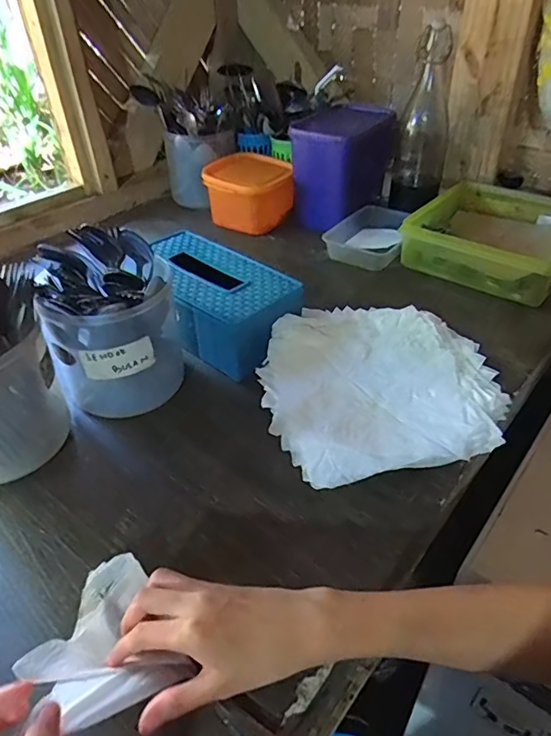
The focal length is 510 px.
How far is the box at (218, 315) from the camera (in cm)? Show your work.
Endpoints: (151, 245), (276, 320)
True size ≈ 18.9 cm
Size in the image = √((276 - 151)² + (320 - 245)²) = 146 px
Distance = focal length · true size / size in the image = 510 · 18.9 / 146 = 66.0 cm
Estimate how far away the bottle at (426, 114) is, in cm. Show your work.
Endpoints: (437, 20), (416, 188)
True size ≈ 28.5 cm
Size in the image = √((437 - 416)² + (188 - 20)²) = 169 px
Distance = focal length · true size / size in the image = 510 · 28.5 / 169 = 86.0 cm
